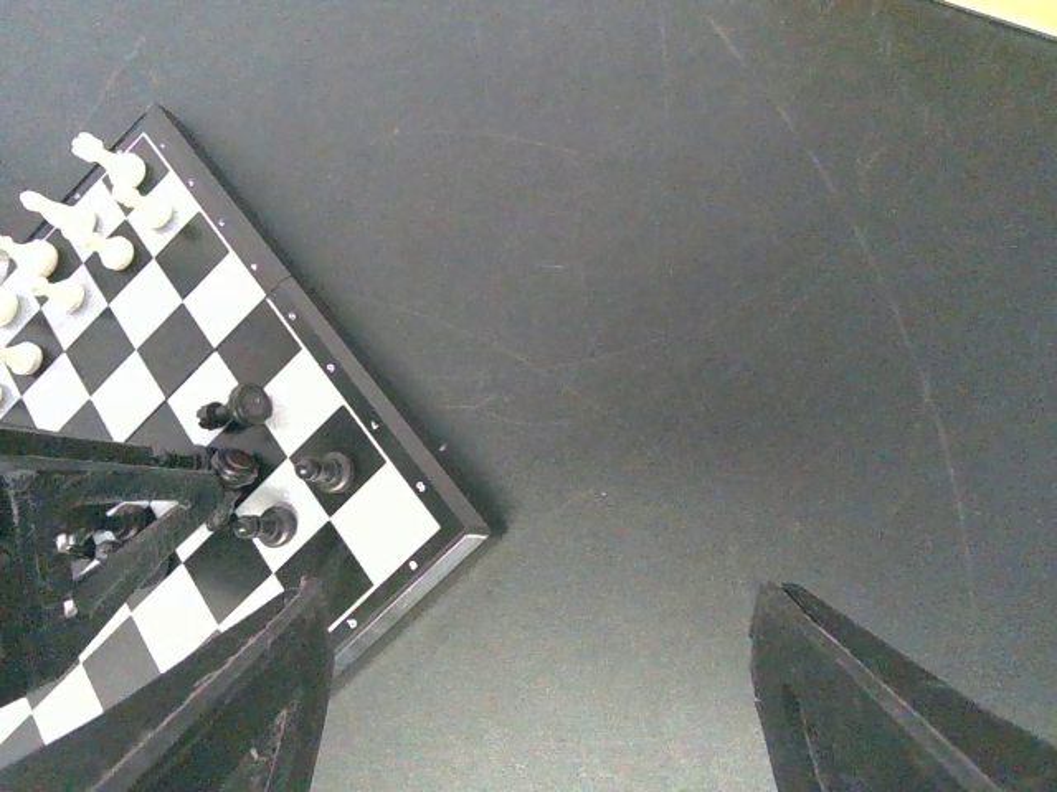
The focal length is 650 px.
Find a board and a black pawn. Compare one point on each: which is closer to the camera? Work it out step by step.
Board: at (207, 314), depth: about 28.3 cm
Black pawn: at (248, 408), depth: about 25.3 cm
Depths: 25.3 < 28.3
Answer: black pawn
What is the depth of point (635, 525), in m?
0.225
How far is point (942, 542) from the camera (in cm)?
19.7
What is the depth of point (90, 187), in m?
0.323
